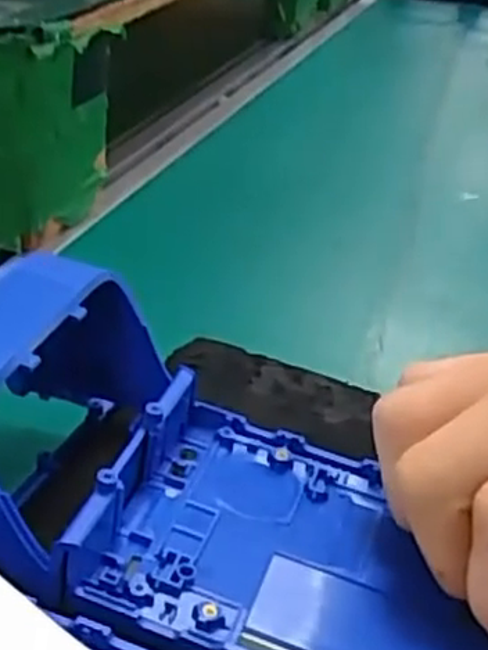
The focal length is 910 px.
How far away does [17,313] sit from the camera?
0.223 m

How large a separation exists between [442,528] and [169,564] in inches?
2.53

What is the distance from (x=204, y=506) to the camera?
0.239 metres

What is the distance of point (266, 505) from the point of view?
0.244m

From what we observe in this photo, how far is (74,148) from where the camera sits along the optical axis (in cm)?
45.2

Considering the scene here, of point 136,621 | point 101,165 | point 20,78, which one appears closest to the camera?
point 136,621

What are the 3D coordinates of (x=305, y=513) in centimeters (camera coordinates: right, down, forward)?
(1.6, 5.0, 24.3)

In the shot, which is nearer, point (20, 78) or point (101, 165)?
point (20, 78)

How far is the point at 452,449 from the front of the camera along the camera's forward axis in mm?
210

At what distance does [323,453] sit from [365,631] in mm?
59

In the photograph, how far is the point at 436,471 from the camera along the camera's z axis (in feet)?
0.686

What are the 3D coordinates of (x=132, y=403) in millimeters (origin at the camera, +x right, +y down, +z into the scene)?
(-34, 24, 274)

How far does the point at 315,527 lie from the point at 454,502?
0.151ft

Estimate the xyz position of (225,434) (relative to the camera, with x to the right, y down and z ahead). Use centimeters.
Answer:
(-0.6, 3.2, 26.2)

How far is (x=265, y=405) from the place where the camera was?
0.971ft

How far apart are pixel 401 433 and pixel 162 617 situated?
7.2cm

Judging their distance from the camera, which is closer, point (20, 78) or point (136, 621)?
point (136, 621)

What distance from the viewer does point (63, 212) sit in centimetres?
46.6

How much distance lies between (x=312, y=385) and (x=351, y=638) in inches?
4.22

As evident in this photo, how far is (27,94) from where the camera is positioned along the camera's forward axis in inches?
15.97

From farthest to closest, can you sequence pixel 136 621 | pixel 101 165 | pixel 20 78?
1. pixel 101 165
2. pixel 20 78
3. pixel 136 621

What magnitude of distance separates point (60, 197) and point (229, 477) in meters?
0.245
